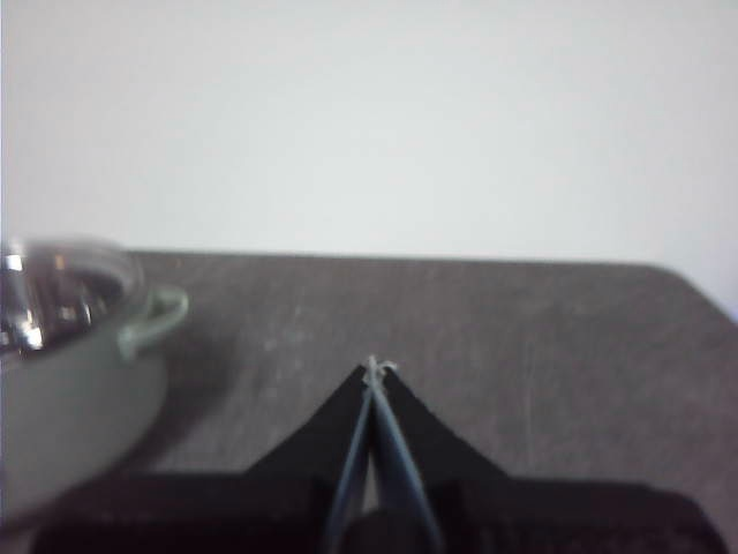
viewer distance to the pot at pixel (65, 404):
33.2 cm.
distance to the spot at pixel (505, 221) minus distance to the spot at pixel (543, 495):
71.7 cm.
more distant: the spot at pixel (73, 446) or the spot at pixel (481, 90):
The spot at pixel (481, 90).
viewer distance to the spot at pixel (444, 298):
68.1 cm.
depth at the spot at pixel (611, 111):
69.4 cm.
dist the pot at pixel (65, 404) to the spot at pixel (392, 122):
53.4 cm.
